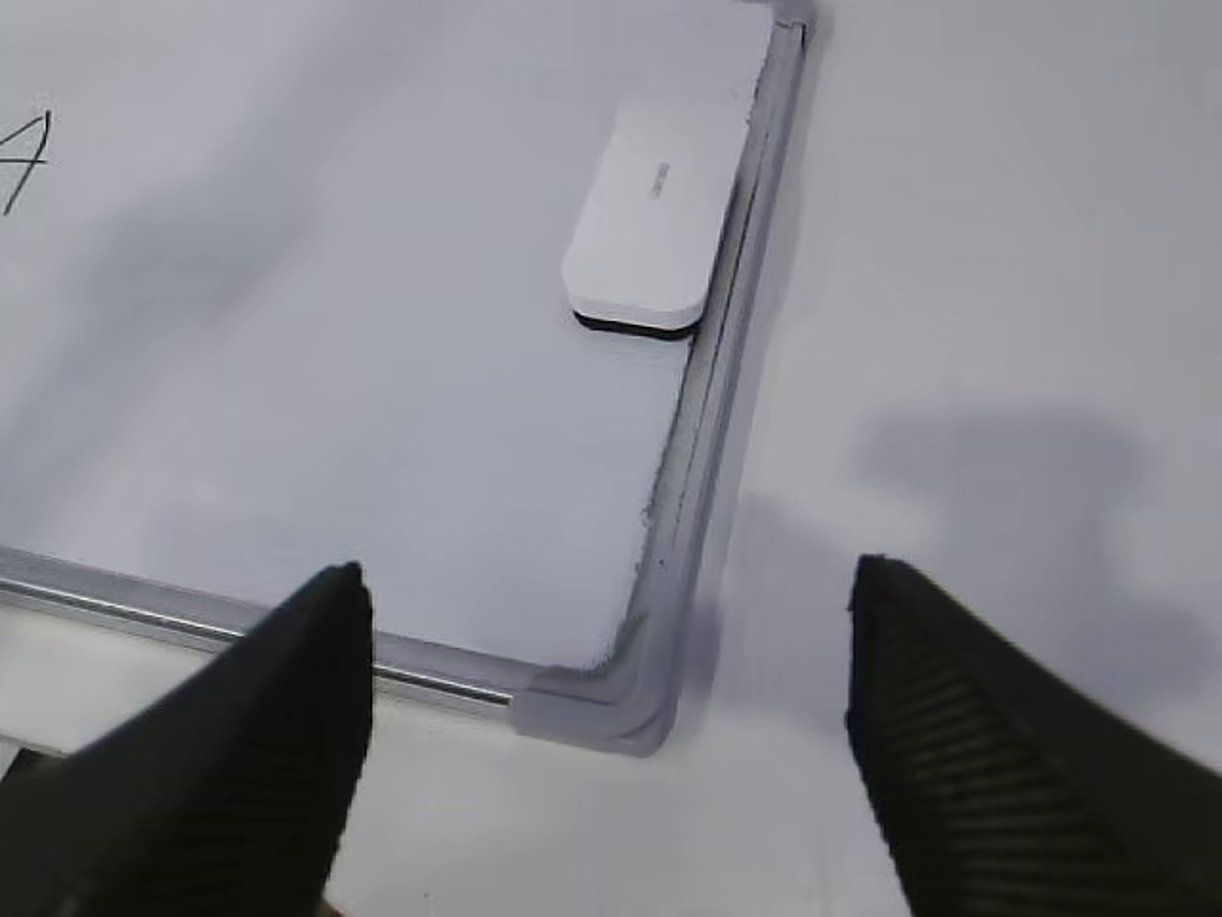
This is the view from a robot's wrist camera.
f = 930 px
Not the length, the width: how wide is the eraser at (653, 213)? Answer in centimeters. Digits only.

6.1

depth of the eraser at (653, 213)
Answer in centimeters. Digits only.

40.1

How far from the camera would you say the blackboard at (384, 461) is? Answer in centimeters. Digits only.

36.9

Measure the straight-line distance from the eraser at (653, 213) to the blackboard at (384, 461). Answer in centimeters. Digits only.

15.4

